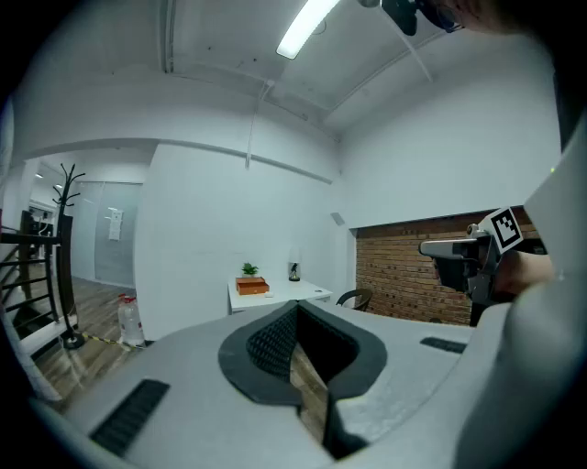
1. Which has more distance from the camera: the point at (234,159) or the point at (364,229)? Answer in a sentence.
Of the point at (364,229) and the point at (234,159), the one sitting further away is the point at (364,229).
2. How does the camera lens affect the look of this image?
The fisheye lens bends straight lines and leaves the corners dark.
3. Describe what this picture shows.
A wide-angle view from a gripper's camera shows a white-walled room with a desk against the wall, a brick section on the right, a coat rack on the left, and another handheld gripper at the right.
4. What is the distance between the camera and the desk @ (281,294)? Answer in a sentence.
Looking through the camera, the desk @ (281,294) is about 106cm away.
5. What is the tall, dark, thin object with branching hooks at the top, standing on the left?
A coat rack
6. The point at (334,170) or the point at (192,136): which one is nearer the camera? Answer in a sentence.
In the comparison between the point at (334,170) and the point at (192,136), the closer to the camera is the point at (192,136).
